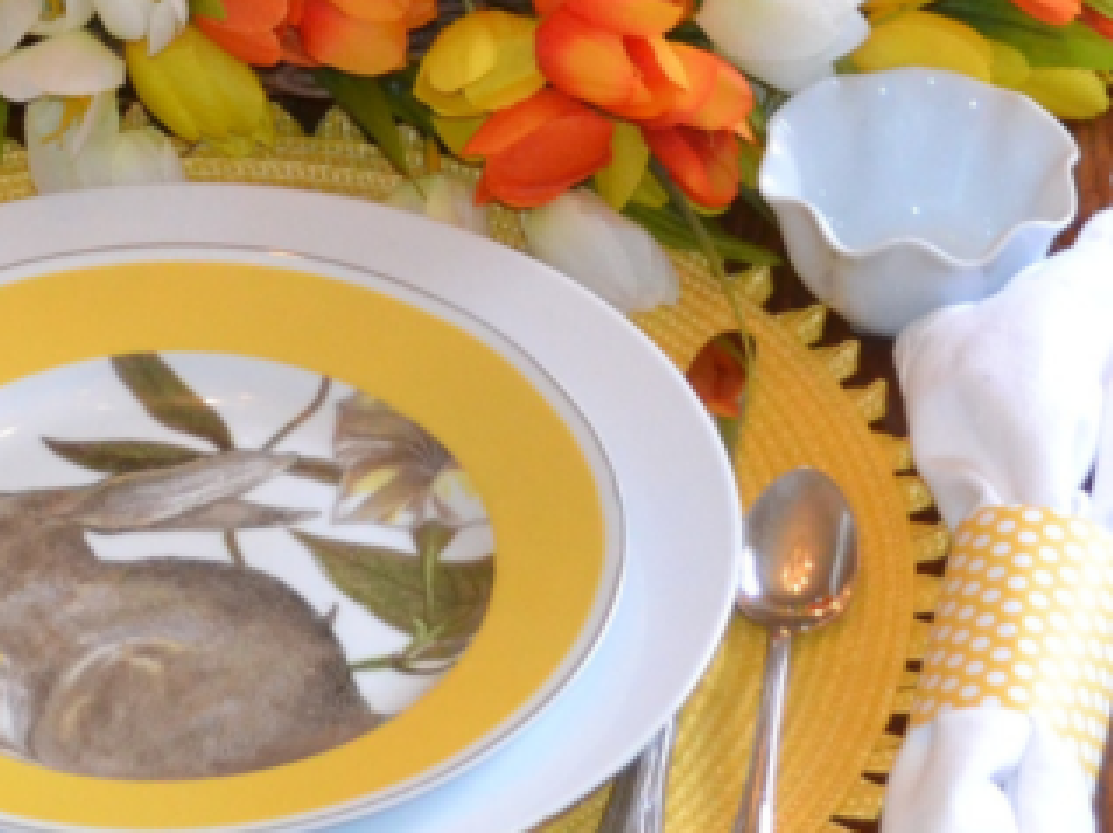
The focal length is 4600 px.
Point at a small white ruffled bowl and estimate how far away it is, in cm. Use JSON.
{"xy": [915, 190], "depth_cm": 120.1}
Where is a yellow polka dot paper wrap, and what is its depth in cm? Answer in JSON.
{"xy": [1034, 624], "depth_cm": 106.3}
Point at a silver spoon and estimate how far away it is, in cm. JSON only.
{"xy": [782, 607], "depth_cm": 109.3}
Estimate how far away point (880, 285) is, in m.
1.161
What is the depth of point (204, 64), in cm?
117.3
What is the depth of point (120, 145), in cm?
118.7
